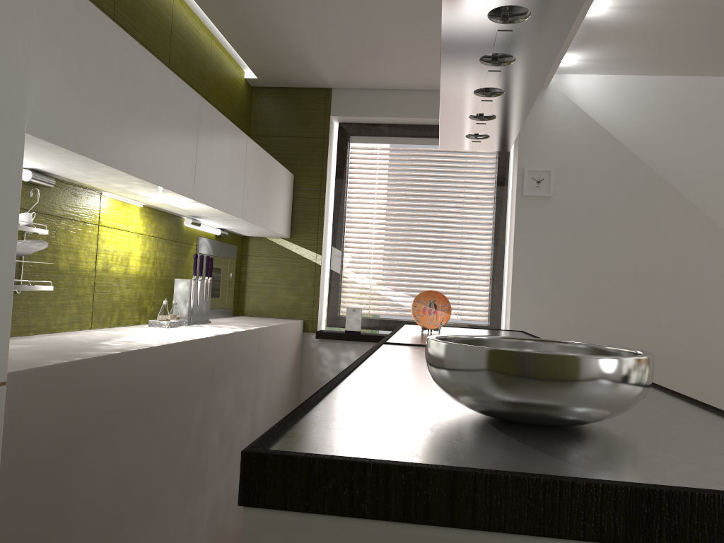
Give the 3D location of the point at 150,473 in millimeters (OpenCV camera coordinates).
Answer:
(-676, 646, 2008)

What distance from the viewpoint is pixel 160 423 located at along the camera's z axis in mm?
2061

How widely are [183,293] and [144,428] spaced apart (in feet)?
3.86

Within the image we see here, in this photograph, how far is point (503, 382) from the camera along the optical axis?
766mm

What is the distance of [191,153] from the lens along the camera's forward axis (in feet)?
8.26

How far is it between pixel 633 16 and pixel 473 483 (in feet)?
10.5

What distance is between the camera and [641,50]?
3.55 meters

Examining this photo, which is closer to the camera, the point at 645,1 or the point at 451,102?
the point at 451,102

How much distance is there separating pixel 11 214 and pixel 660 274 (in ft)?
11.9

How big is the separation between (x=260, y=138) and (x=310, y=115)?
38 centimetres

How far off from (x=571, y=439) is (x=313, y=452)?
0.33m

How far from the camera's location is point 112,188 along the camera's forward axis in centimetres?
237

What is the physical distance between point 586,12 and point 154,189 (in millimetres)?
2130

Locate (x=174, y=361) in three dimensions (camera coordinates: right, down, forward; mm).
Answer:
(-640, 309, 2147)

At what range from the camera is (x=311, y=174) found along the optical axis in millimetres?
4263

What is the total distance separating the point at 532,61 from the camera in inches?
70.9

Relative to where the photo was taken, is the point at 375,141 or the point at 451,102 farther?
the point at 375,141

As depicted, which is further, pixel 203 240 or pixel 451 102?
pixel 203 240

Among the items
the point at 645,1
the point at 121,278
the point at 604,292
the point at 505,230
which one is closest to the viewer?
the point at 121,278

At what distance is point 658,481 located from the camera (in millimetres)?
603

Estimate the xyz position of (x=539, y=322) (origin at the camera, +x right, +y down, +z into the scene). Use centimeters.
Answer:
(111, 32, 394)

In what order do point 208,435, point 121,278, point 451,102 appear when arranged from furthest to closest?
point 121,278 → point 208,435 → point 451,102

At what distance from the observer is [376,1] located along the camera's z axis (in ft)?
9.68
